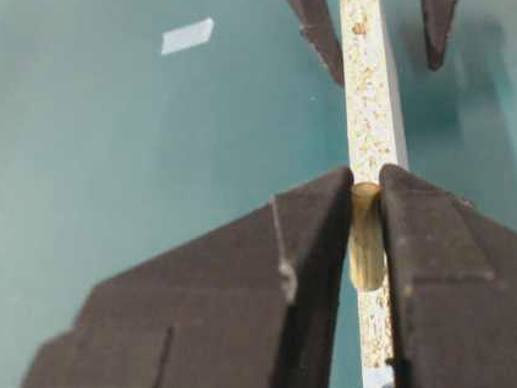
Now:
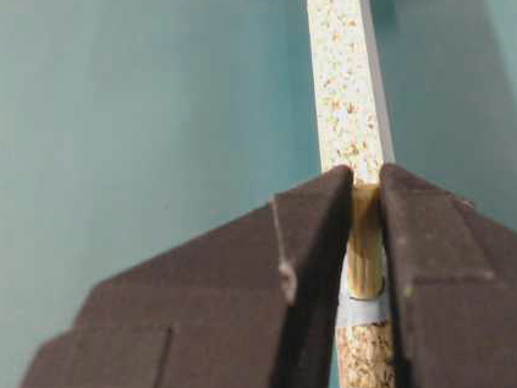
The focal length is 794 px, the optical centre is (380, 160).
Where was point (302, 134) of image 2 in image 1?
hidden
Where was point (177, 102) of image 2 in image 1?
[228, 197]
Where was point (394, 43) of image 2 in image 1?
[429, 153]
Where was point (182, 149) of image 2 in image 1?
hidden
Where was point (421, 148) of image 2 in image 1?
hidden
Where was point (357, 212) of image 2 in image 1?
moved
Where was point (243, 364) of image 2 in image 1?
on the gripper
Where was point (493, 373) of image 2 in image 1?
on the gripper
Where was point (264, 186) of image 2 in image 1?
hidden
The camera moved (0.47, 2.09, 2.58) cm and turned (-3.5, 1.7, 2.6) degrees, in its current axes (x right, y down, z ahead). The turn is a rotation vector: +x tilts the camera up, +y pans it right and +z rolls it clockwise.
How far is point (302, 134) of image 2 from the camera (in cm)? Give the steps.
In image 1: hidden, so can't triangulate
Depth by eye ≈ 27.9 cm
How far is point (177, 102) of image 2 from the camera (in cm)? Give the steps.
In image 1: (228, 197)
Lens distortion: small
Without the rotation = (228, 197) rotated by (3.5, -1.7, -2.6) degrees = (204, 156)
Parallax in y = 156 - 102 = 54 px
Pixels from centre = 156 - 160 = -4 px
Depth = (focal length × move down - pixels from centre × move ahead) / parallax = (794 × 2.09 - (-4) × 2.58) / 54 = (1659.46 - (-10.32)) / 54 = 1669.78 / 54 = 30.9 cm
